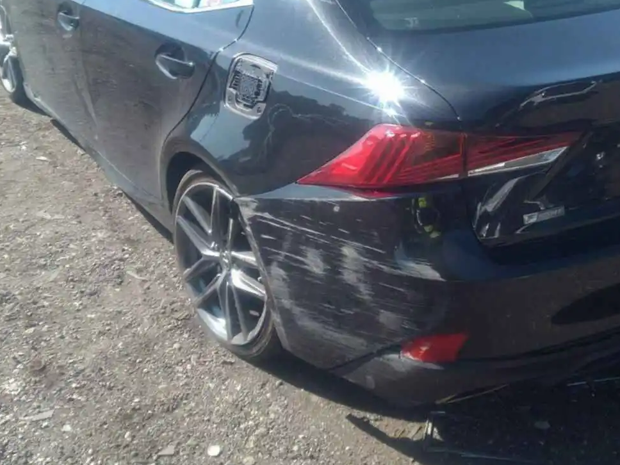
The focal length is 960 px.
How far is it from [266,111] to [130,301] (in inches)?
52.9

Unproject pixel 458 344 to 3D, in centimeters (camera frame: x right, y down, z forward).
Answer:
(39, 30, 255)

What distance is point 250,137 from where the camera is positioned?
2965 millimetres

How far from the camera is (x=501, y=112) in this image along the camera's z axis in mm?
2425

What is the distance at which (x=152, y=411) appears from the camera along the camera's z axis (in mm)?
3276

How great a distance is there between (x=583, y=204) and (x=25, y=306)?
2.32m

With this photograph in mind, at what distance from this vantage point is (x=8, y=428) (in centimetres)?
322

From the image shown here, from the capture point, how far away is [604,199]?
260 centimetres

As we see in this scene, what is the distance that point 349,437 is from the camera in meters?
3.11

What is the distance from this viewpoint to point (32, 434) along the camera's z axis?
319cm

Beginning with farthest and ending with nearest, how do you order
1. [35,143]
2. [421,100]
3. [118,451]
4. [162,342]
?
1. [35,143]
2. [162,342]
3. [118,451]
4. [421,100]

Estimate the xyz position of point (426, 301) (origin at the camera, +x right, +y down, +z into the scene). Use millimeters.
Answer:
(304, 179, 2512)

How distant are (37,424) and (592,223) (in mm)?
1877

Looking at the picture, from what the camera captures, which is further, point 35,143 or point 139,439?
point 35,143

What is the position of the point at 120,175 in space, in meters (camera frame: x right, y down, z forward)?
(-0.81, -0.25, 4.19)

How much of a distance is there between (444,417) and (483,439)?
6.4 inches

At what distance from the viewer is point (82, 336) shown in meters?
3.71

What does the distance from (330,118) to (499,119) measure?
50cm

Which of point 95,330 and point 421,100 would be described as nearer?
point 421,100

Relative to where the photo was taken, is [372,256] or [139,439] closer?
[372,256]

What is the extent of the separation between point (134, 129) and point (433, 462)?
1.76 meters

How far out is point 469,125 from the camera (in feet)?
7.93

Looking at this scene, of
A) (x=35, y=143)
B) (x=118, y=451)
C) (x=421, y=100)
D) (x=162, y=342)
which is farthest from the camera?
(x=35, y=143)
